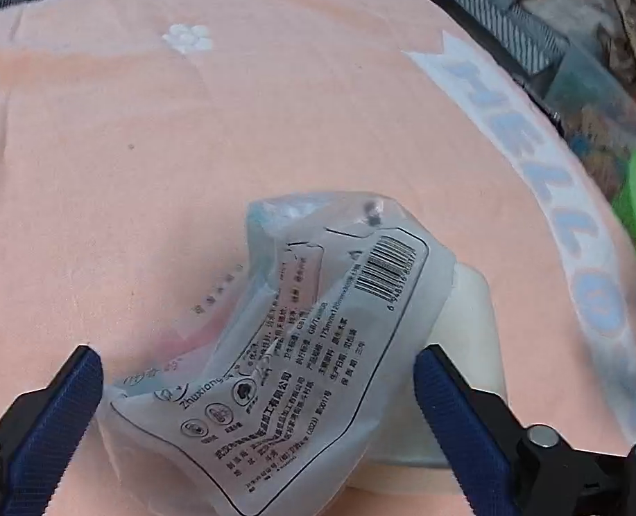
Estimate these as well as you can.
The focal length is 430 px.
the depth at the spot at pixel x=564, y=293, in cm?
approximately 24.7 cm
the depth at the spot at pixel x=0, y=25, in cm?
approximately 24.7 cm
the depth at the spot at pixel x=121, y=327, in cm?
approximately 17.0 cm
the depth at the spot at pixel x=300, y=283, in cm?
approximately 13.1 cm
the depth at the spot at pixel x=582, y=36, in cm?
approximately 73.9 cm
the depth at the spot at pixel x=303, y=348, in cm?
approximately 11.4 cm
